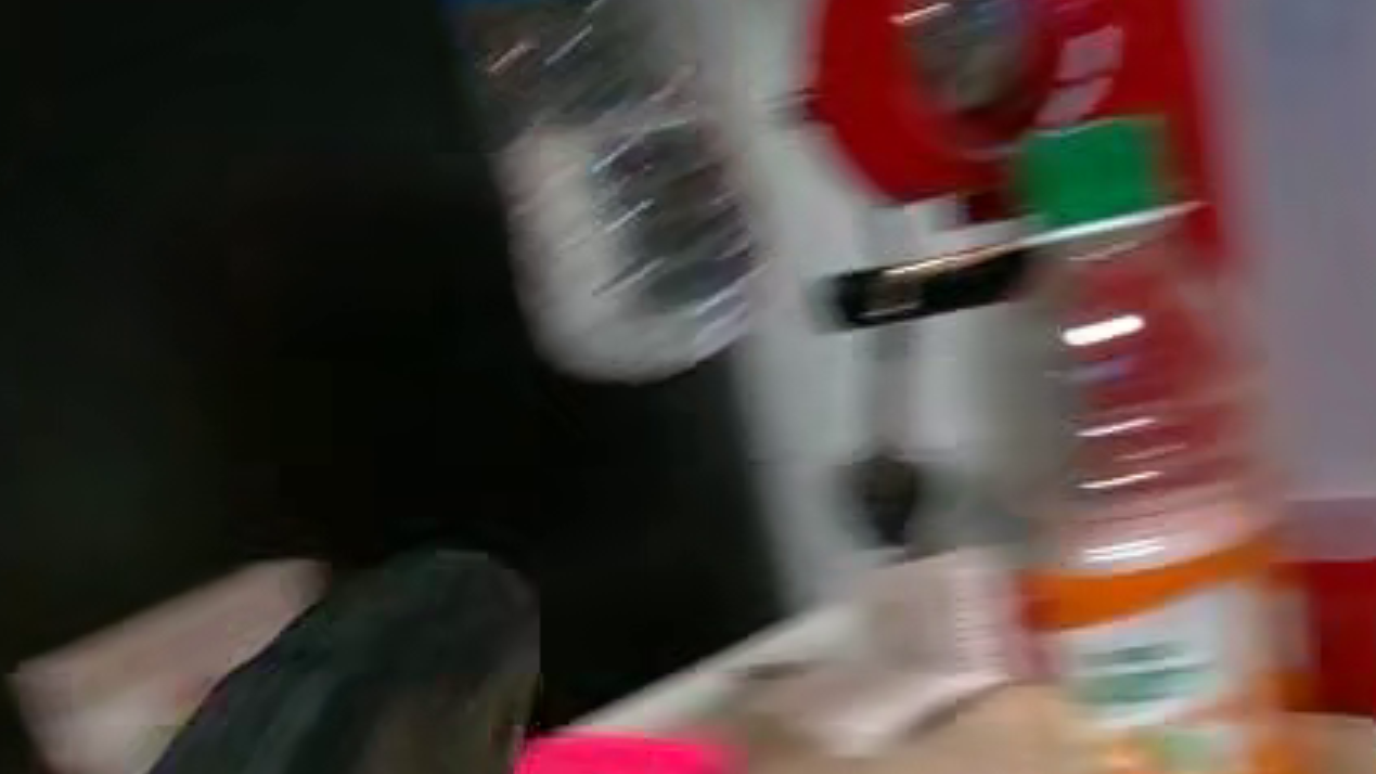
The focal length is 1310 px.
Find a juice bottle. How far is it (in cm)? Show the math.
Position in the image: (1153, 567)
Edge pixels: (1031, 540), (1260, 505)
Apparent size = √((1260 − 1031)² + (540 − 505)²) = 232 px
Actual size ≈ 4.8 cm
Depth = focal length × actual size / apparent size = 1310 × 4.8 / 232 = 27.1 cm
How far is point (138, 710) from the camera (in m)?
0.311
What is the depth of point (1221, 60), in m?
0.374
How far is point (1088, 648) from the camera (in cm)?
26.9
